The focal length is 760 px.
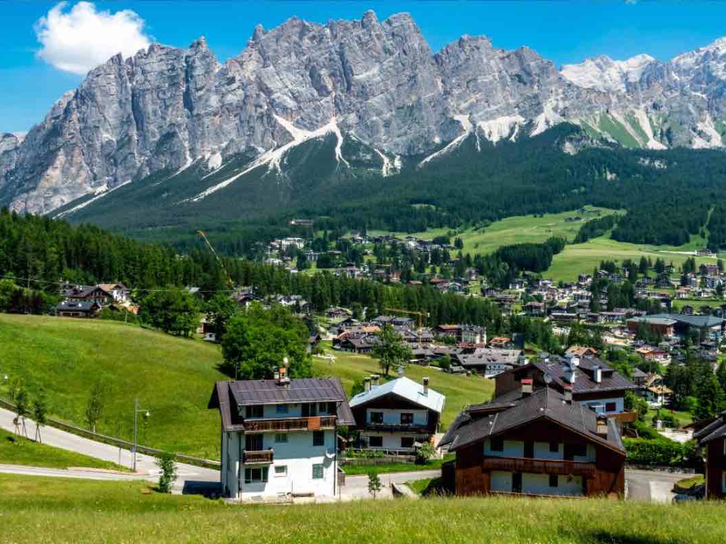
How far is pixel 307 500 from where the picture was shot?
50492 mm

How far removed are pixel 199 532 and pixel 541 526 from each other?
10586 mm

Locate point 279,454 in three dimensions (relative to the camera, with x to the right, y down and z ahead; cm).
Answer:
(-575, 1257, 5247)

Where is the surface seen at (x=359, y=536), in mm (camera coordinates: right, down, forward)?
(-97, 7715, 22162)

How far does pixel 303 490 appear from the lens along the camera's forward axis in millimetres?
52346

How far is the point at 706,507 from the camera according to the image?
28760 mm

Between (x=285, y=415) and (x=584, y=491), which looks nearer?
(x=584, y=491)

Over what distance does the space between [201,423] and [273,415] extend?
2636cm

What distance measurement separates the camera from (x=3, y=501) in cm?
3886

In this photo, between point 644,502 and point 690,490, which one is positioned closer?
point 644,502

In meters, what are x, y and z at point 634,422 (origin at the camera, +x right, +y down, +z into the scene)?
(27.36, 15.20, 76.19)

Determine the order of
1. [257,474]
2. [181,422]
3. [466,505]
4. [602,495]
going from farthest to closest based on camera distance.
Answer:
[181,422], [257,474], [602,495], [466,505]

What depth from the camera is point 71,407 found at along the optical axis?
76692mm

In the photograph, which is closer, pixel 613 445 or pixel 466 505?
pixel 466 505

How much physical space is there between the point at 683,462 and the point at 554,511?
36.7m

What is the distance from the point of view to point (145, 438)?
72.1 meters

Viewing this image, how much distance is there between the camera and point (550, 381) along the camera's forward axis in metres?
68.3

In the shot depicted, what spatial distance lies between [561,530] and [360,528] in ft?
20.0

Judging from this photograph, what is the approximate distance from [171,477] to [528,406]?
79.5 ft

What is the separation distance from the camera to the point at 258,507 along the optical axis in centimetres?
3874

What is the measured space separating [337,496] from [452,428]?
9603 mm

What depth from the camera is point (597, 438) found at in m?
43.4

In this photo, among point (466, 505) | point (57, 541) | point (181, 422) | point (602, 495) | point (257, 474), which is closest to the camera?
point (57, 541)
